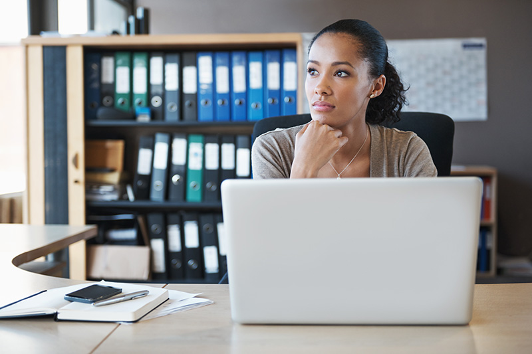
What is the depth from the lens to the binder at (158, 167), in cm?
267.8
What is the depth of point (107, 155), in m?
2.764
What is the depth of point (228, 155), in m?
2.641
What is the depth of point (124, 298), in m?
0.860
